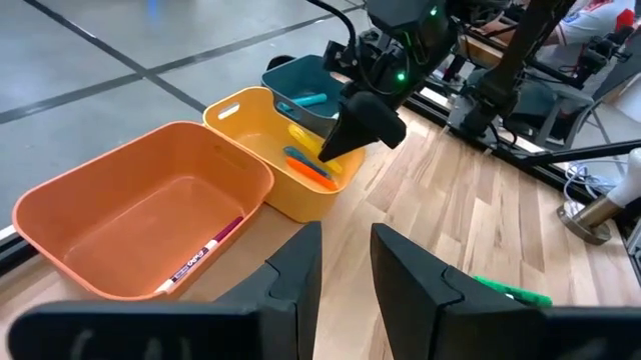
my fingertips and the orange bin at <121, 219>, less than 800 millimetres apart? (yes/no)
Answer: yes
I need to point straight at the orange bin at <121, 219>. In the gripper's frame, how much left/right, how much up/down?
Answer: left 230 millimetres, down 102 millimetres
